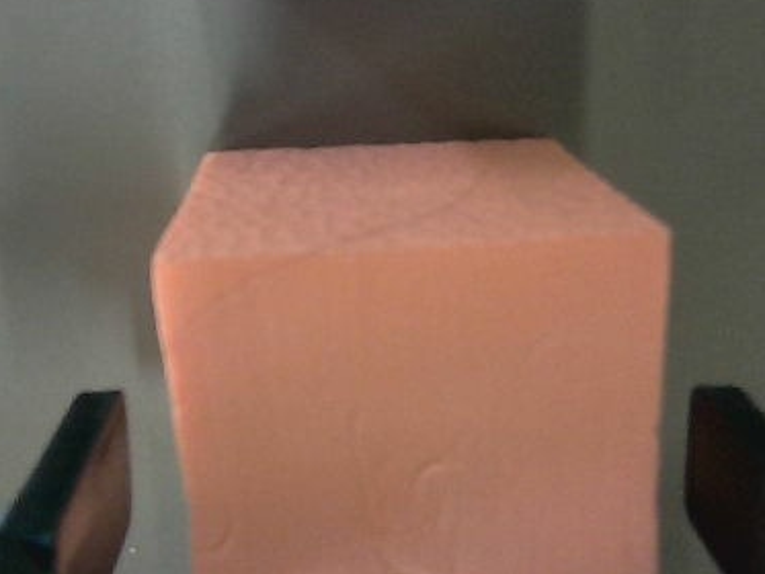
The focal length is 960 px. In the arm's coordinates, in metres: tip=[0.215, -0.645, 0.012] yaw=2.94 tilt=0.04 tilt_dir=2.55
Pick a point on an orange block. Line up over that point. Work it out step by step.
Orange block: at (411, 331)
Spot straight below the gripper: (408, 412)
Offset right in the picture ~ -0.002 m
Offset up in the picture ~ 0.032 m
Picture right, in the arm's axes = (cos(yaw), sin(yaw)) = (cos(2.94), sin(2.94)) = (-0.980, 0.200)
Picture up, in the arm's axes = (-sin(yaw), cos(yaw)) = (-0.200, -0.980)
Move = offset right * picture right + offset up * picture up = -0.002 * (-0.980, 0.200) + 0.032 * (-0.200, -0.980) = (-0.004, -0.032) m
New position = tip + move = (0.215, -0.645) + (-0.004, -0.032) = (0.211, -0.677) m
Distance to move = sqrt((-0.004)**2 + (-0.032)**2) = 0.032 m
Lined up before moving (within 0.02 m)? 0.032 >= 0.02, so no
